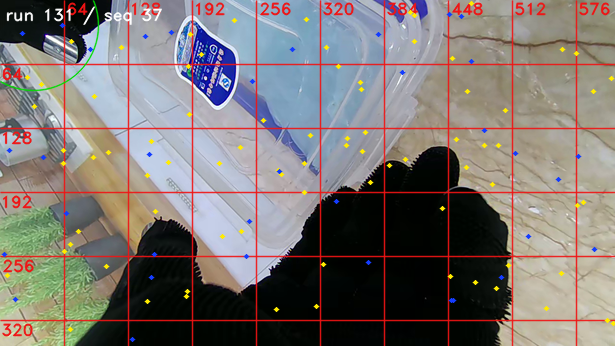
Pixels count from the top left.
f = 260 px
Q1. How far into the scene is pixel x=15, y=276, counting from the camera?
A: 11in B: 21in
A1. A: 11in

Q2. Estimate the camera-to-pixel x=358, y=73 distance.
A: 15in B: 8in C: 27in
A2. B: 8in

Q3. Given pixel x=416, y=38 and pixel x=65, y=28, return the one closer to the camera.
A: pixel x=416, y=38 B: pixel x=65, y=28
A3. B: pixel x=65, y=28

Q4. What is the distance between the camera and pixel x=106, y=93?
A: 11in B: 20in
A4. B: 20in

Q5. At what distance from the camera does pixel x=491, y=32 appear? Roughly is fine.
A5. 6in

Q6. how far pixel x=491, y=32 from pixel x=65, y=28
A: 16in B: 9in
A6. B: 9in

